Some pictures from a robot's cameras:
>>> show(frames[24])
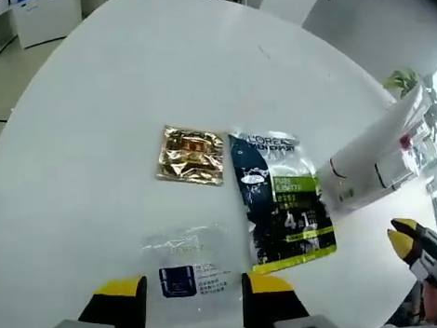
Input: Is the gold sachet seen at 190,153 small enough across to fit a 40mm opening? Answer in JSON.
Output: {"estimate": false}
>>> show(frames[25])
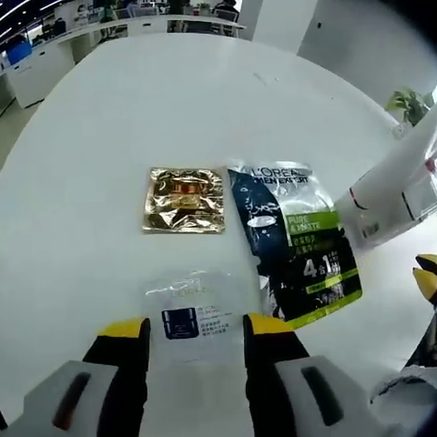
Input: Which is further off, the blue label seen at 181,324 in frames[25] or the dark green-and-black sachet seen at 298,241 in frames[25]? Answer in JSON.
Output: {"estimate": "dark green-and-black sachet"}
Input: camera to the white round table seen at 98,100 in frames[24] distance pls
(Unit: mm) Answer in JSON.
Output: {"estimate_mm": 206}
